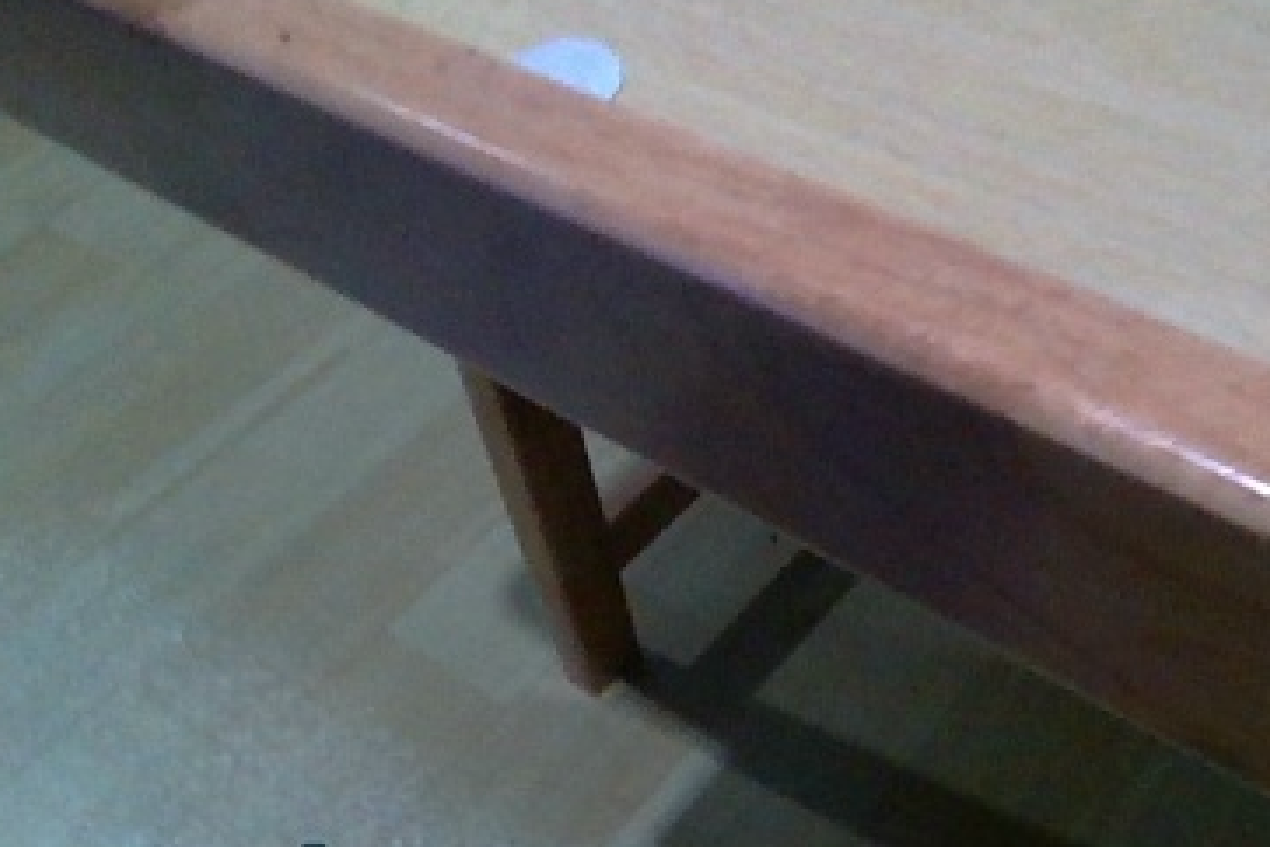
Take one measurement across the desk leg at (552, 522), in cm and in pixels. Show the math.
True span ≈ 5.6 cm
Endpoints: (518, 534), (605, 505)
Span in pixels = √((605 − 518)² + (534 − 505)²) = 92 px
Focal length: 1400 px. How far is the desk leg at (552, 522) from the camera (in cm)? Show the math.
Depth = focal length × true span ÷ span in pixels = 1400 × 5.6 ÷ 92 = 85.2 cm
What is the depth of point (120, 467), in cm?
111.1
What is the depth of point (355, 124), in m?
0.18
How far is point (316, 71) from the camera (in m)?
0.19
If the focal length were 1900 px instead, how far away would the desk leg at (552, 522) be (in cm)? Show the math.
Depth = focal length × true span ÷ span in pixels = 1900 × 5.6 ÷ 92 = 115.7 cm
